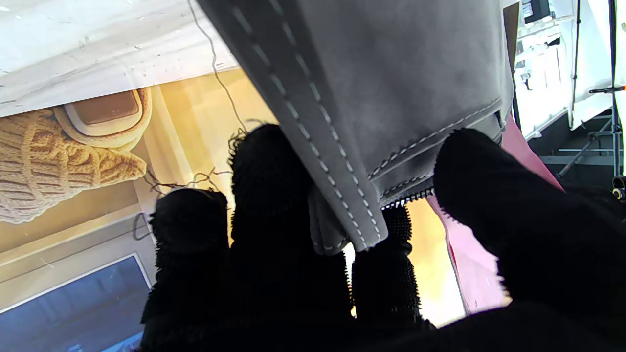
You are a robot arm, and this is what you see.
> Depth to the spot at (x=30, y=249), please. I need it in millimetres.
That's 374 mm.
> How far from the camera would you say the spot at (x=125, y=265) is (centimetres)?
It's 42.7 cm away.
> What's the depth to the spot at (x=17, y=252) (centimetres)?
That's 36.8 cm.
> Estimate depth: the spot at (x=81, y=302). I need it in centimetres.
Roughly 40.1 cm.
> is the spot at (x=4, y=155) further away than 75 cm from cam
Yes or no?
no
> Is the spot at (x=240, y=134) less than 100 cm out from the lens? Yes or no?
yes
